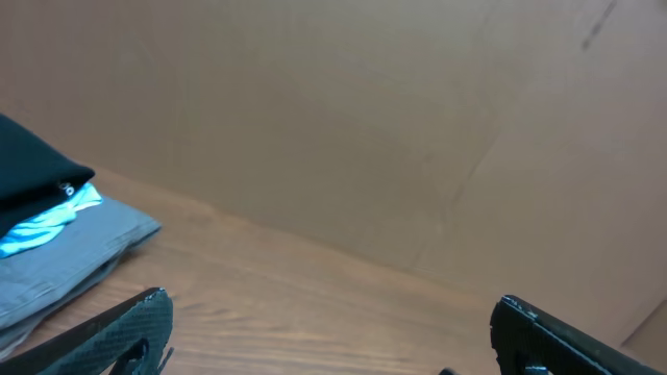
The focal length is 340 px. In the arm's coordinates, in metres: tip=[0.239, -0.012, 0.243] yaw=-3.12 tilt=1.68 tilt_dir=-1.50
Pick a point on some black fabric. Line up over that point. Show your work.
Black fabric: pixel (35, 168)
Going straight down, the gripper lands: below the picture
Gap right in the picture ≈ -0.247 m
Gap up in the picture ≈ 0.227 m
Picture right, in the arm's axes = (cos(yaw), sin(yaw)) = (cos(-3.12), sin(-3.12)) = (-1.000, -0.022)
Picture up, in the arm's axes = (-sin(yaw), cos(yaw)) = (0.022, -1.000)
Move = gap right × picture right + gap up × picture up = -0.247 × (-1.000, -0.022) + 0.227 × (0.022, -1.000) = (0.252, -0.222) m
New position = tip + move = (0.239, -0.012) + (0.252, -0.222) = (0.491, -0.234) m
Length of the move = √(0.252² + (-0.222)²) = 0.336 m
Already lined up (within 0.02 m)? 0.336 ≥ 0.02, so no
